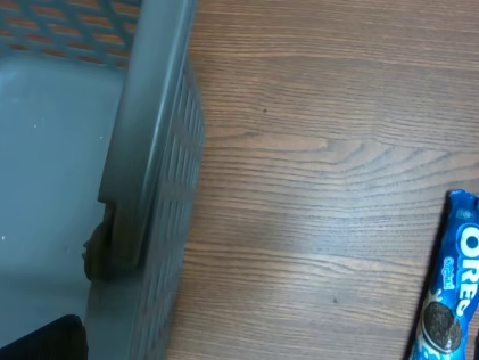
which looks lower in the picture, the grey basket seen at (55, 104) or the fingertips the fingertips
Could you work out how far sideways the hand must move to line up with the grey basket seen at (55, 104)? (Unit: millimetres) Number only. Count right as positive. -235
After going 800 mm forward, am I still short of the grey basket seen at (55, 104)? no
